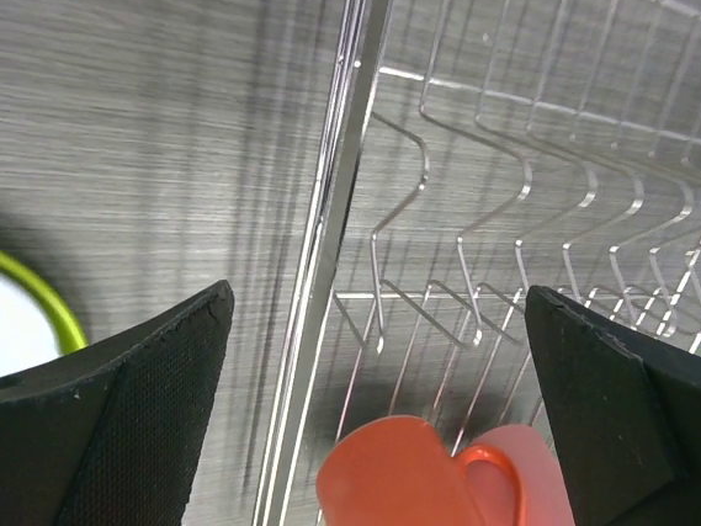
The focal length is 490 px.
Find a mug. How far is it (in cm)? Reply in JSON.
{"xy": [389, 476], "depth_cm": 25.2}
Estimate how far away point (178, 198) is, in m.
0.22
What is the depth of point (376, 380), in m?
0.31
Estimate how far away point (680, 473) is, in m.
0.07
